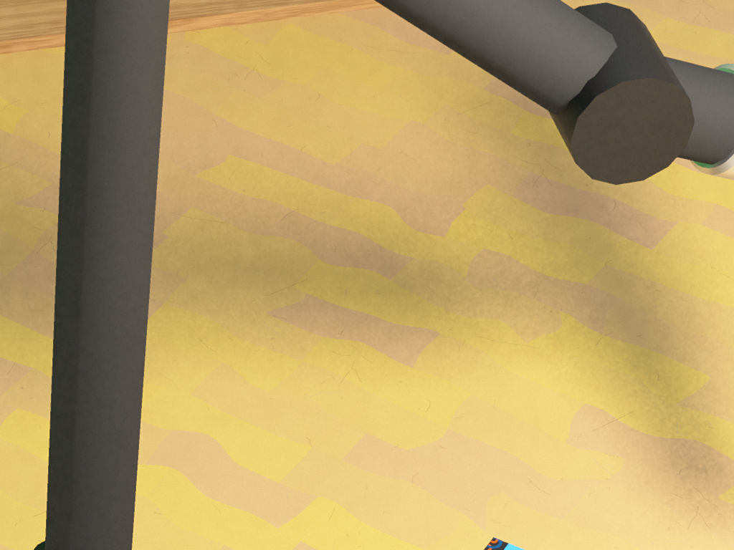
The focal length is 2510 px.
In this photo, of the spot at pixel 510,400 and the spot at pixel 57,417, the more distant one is the spot at pixel 510,400.
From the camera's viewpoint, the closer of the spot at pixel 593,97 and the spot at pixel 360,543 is the spot at pixel 593,97.
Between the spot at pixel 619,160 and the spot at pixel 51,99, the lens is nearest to the spot at pixel 619,160.
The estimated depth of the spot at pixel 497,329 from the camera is 184 cm.
